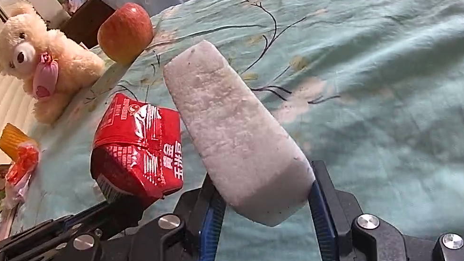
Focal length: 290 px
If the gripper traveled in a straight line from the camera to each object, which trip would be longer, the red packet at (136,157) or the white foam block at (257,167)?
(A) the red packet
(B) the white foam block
A
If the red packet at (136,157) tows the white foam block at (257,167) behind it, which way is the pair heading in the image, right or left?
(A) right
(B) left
B
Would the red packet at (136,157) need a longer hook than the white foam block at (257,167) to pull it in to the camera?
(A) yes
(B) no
A
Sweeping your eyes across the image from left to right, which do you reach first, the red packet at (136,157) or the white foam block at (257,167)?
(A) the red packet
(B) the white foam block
A
